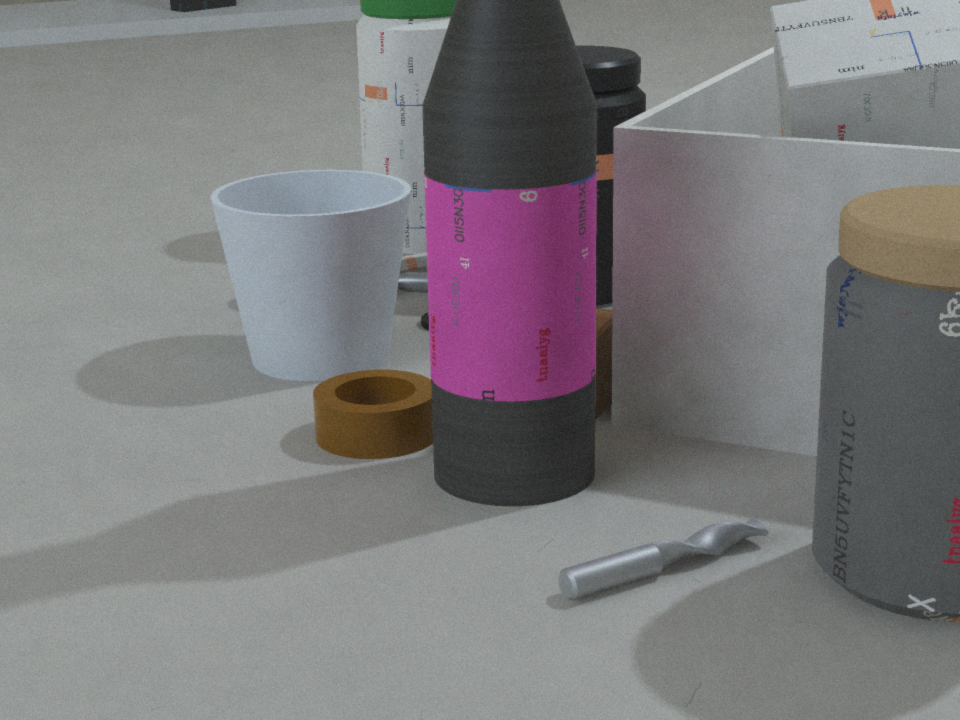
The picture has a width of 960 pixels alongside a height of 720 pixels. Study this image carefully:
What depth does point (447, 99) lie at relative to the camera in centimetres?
53.6

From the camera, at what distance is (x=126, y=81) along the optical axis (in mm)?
1464

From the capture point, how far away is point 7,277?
2.835 ft

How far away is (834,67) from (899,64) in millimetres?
23

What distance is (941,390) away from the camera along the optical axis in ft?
1.506

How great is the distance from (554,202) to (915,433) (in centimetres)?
14.5

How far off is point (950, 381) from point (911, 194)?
0.072m

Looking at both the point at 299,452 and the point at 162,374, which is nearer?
the point at 299,452

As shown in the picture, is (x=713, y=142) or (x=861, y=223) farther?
(x=713, y=142)

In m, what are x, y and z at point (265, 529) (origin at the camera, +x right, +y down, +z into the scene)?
(-0.074, 0.059, 0.559)

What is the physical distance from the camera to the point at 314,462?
615mm

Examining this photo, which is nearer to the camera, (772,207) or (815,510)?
(815,510)

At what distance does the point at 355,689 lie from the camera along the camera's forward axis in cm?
45.8

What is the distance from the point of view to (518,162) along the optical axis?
532mm

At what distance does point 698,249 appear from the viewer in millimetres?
606

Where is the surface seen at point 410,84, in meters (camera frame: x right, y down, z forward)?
(-0.036, -0.143, 0.840)

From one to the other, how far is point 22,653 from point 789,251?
301mm
